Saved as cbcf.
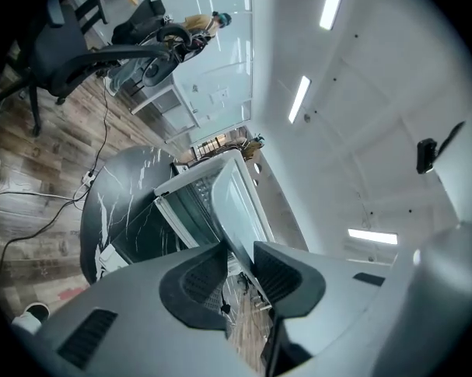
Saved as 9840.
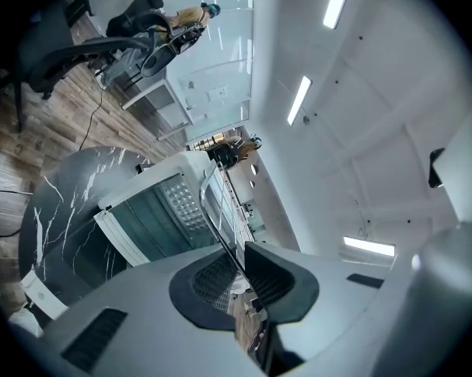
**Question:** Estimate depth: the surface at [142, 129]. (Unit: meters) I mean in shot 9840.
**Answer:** 1.48 metres

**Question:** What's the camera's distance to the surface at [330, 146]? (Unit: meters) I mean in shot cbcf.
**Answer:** 2.48 metres

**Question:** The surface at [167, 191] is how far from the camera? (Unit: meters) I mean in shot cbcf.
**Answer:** 0.28 metres

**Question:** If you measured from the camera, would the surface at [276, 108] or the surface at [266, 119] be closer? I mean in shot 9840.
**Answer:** the surface at [276, 108]

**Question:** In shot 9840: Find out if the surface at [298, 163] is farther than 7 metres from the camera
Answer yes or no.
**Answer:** no

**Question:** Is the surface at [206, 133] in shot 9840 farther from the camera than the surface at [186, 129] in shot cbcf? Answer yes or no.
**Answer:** yes

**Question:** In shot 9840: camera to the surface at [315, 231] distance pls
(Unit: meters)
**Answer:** 3.09 metres

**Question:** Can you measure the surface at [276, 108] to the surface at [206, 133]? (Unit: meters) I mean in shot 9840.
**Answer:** 2.36 metres

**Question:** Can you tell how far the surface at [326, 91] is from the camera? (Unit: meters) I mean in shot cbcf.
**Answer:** 1.78 metres

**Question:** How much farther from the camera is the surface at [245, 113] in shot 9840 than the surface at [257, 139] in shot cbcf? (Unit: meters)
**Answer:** 1.69 metres

